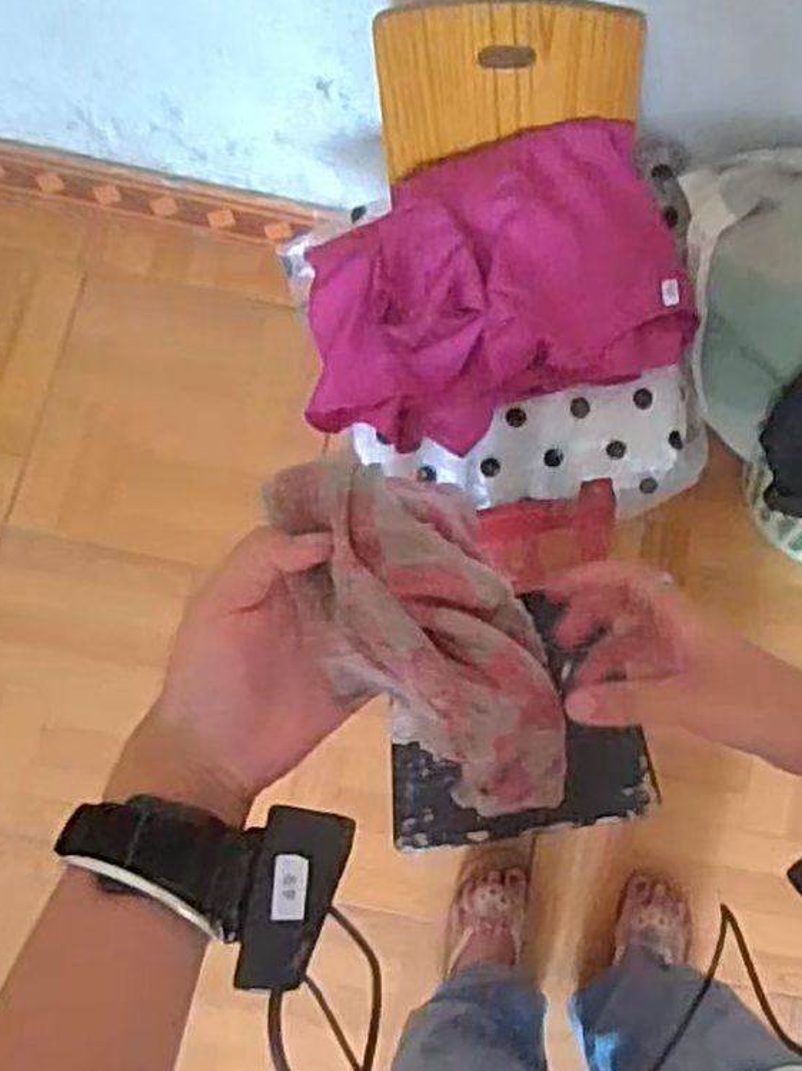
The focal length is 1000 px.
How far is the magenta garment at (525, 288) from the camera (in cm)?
101.7
